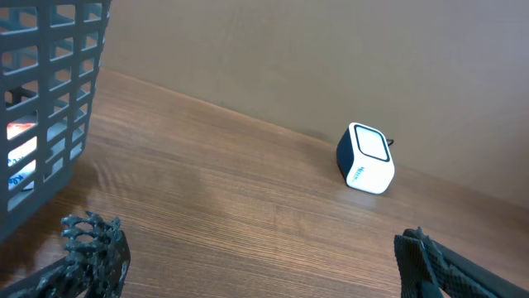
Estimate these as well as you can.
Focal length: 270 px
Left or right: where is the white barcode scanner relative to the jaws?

Right

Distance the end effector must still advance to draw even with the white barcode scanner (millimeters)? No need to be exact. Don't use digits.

Three hundred fifty-eight millimetres

